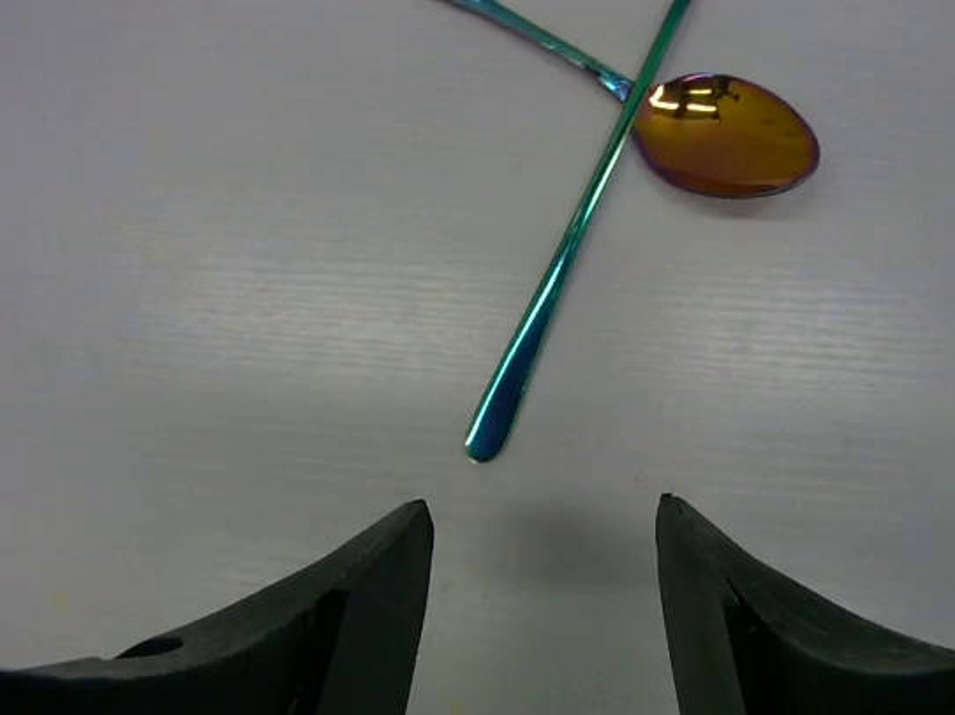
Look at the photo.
Q: If a cloth is pulled across the picture starting from the left edge, which gets covered first: the thin silver-teal utensil near [529, 32] or the gold spoon near [726, 134]?
A: the thin silver-teal utensil
Q: If you cropped inward from the right edge of this photo, which would be cut off first, the thin silver-teal utensil near [529, 32] or the gold spoon near [726, 134]?
A: the gold spoon
